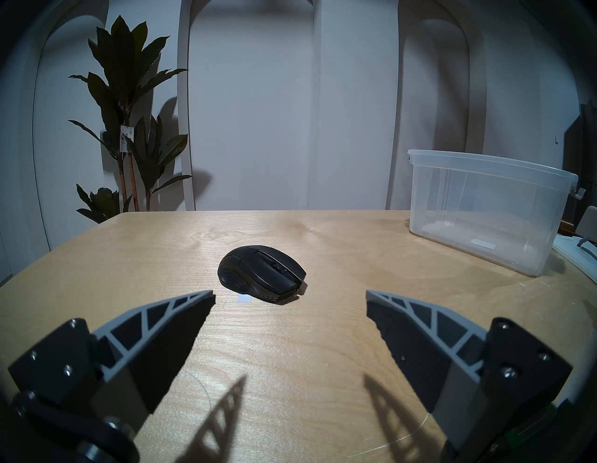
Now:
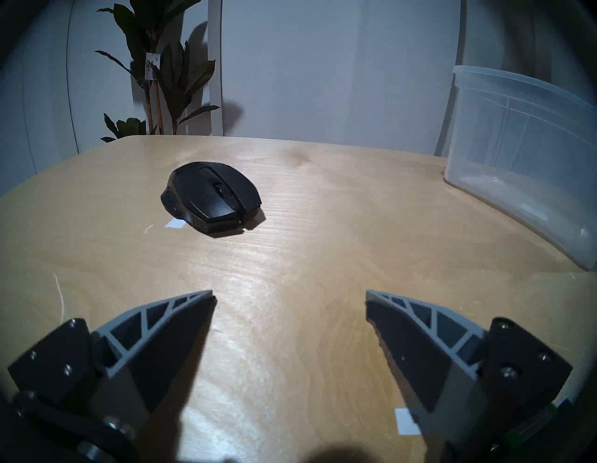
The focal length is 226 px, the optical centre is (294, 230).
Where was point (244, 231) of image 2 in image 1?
[298, 296]
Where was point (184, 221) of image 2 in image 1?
[248, 295]
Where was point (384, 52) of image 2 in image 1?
[335, 121]
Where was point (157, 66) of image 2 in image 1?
[131, 139]
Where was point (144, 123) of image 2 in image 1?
[117, 193]
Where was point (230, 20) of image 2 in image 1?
[197, 95]
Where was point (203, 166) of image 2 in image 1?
[255, 250]
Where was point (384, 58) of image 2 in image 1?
[335, 126]
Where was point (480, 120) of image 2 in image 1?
[432, 187]
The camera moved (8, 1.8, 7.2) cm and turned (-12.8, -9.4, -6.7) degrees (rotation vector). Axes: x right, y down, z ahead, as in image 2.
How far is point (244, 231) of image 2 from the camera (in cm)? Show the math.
Match in image 1: (298, 296)
Lens distortion: small
Without the rotation = (298, 296) rotated by (12.8, 9.4, 6.7) degrees = (330, 246)
Parallax in x = 330 - 244 = 86 px
Pixels from centre = 330 - 294 = 36 px
Depth = (focal length * move right - pixels from centre * move ahead) / parallax = (226 * 8 - 36 * 7.2) / 86 = (1808 - 259.2) / 86 = 1548.8 / 86 = 18.0 cm
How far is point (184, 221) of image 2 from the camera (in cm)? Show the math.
Match in image 1: (248, 295)
Lens distortion: small
Without the rotation = (248, 295) rotated by (12.8, 9.4, 6.7) degrees = (283, 239)
Parallax in x = 283 - 184 = 99 px
Pixels from centre = 283 - 294 = -11 px
Depth = (focal length * move right - pixels from centre * move ahead) / parallax = (226 * 8 - (-11) * 7.2) / 99 = (1808 - (-79.2)) / 99 = 1887.2 / 99 = 19.1 cm
